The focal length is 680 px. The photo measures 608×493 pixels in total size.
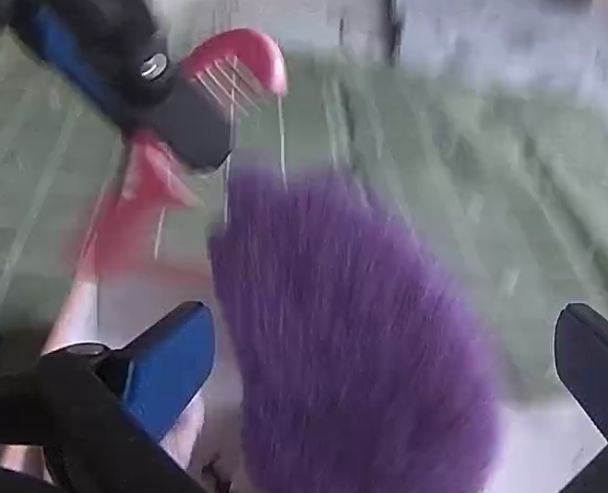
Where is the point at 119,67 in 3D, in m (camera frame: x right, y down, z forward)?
(-0.048, -0.044, 0.167)

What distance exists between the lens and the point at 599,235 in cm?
56.8

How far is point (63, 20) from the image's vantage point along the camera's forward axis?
149mm

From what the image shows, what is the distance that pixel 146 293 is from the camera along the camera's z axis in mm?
365

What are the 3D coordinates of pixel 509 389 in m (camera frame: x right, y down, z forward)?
(0.123, 0.090, 0.405)

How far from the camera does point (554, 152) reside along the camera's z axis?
0.70 metres

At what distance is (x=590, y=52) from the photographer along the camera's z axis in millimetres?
1056

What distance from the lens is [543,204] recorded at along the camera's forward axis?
601mm

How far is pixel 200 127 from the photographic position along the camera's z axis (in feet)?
0.64

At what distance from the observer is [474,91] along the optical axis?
0.79m

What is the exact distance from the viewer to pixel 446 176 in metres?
0.61

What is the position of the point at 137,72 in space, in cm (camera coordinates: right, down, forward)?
(-4.4, -4.4, 17.1)

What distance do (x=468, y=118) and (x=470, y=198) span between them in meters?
0.17

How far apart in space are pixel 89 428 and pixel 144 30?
0.12 meters
